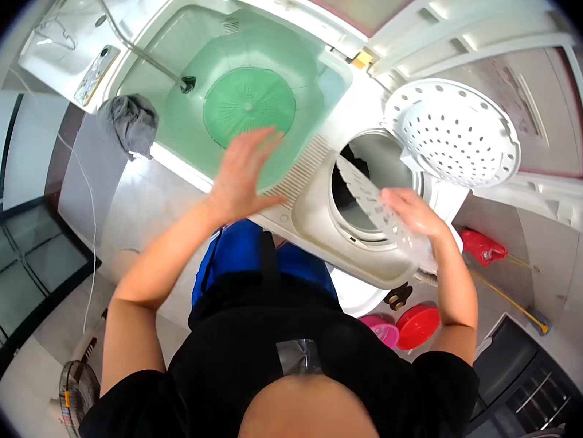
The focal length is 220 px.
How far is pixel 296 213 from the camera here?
41.5cm

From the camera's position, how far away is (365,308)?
3.625 ft

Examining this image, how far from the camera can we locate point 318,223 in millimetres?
422

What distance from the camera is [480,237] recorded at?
906 millimetres

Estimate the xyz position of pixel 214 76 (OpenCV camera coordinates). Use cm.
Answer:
(-29.1, -53.9, 68.3)

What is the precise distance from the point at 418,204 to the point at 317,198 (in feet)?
0.599

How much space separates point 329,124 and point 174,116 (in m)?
0.550

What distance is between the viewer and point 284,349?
18.6 cm

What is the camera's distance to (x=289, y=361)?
0.594 feet

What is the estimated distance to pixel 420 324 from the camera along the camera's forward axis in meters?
1.713

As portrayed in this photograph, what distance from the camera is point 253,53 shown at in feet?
2.232

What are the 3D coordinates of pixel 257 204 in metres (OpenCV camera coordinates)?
(-0.049, -0.021, 0.321)

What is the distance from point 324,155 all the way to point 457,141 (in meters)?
0.227

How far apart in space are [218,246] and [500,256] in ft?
4.714

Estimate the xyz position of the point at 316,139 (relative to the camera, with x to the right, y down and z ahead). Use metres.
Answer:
(0.044, -0.139, 0.371)

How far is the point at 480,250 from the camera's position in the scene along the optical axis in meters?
0.875

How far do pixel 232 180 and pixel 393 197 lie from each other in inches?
9.35
